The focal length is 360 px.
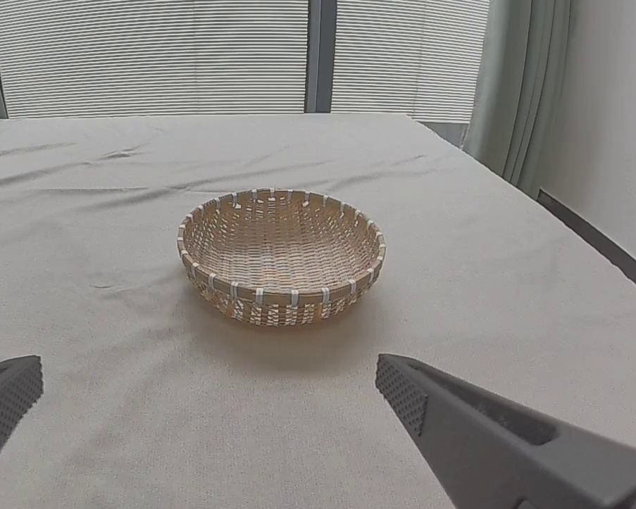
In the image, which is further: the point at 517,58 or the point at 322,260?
the point at 517,58

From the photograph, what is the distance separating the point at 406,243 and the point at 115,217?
0.519 meters

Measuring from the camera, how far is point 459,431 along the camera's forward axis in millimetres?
81

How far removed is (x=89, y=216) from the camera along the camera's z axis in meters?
0.589

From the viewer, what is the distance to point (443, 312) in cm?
50.5

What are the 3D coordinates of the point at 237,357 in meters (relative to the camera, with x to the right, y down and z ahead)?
(-0.085, 0.117, 0.403)

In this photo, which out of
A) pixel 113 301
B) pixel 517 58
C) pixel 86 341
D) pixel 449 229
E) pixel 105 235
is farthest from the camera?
pixel 517 58

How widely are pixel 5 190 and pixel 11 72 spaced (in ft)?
3.062

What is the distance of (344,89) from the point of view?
54.13 inches

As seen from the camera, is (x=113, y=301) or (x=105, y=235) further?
(x=105, y=235)

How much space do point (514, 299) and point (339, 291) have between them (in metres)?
0.305

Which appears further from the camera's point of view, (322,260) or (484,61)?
(484,61)

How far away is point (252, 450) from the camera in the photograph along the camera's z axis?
0.322m

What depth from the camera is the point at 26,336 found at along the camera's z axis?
0.363m

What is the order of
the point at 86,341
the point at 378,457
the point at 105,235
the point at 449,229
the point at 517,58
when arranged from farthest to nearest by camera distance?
1. the point at 517,58
2. the point at 449,229
3. the point at 105,235
4. the point at 86,341
5. the point at 378,457

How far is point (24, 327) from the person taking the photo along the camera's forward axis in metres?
0.372

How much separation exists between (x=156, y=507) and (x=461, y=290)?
1.522 feet

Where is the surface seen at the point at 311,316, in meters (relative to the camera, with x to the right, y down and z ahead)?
(-0.006, 0.070, 0.426)

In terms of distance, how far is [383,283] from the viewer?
0.545 m

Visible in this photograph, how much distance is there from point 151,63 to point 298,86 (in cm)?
62.1

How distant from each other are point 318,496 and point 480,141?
152.3 centimetres

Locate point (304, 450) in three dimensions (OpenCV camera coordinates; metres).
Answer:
(-0.004, 0.180, 0.331)

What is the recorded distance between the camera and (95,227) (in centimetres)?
56.2
